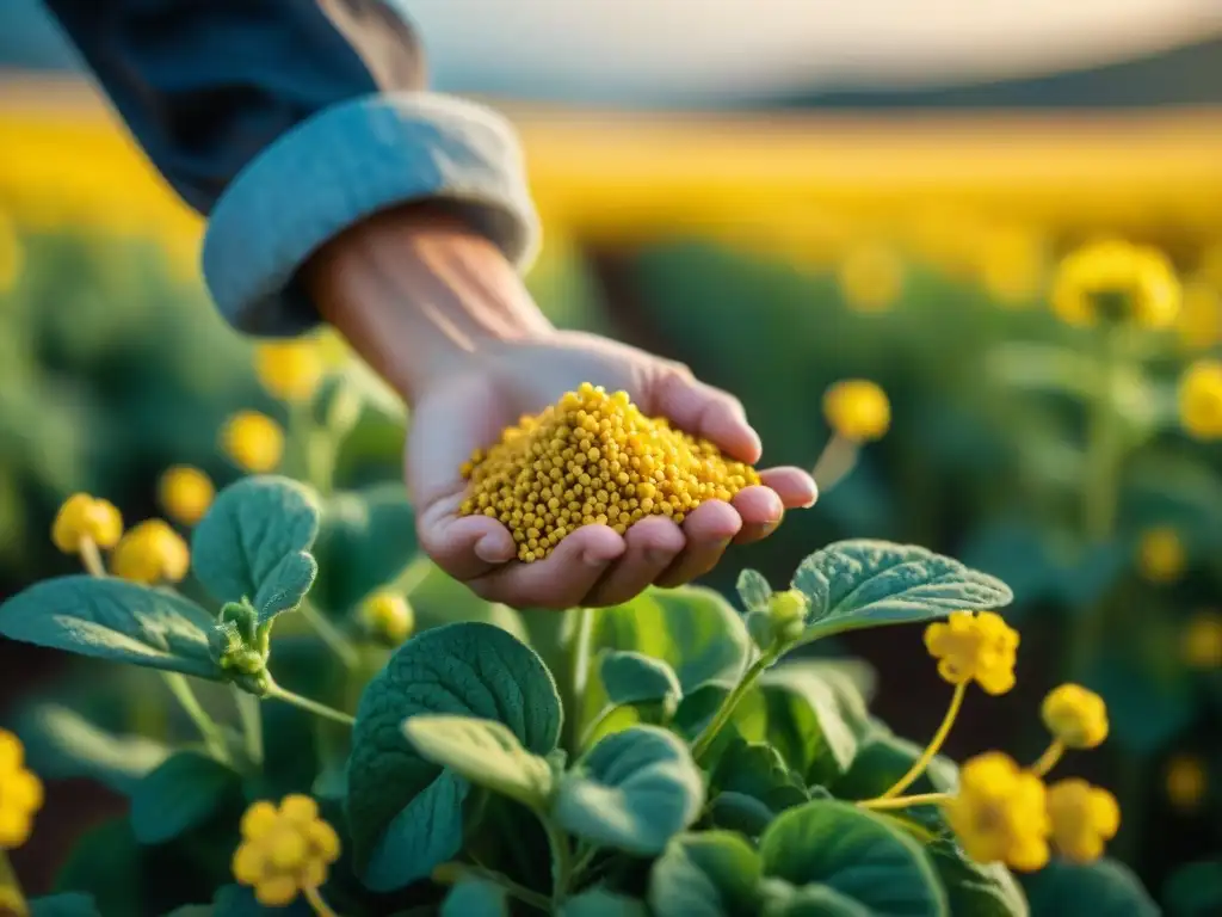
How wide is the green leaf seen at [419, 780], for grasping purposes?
5.8 cm.
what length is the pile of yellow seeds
8.8 cm.
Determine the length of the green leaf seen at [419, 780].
8.3 cm.
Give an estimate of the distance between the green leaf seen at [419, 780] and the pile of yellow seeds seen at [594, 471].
10.8 cm.
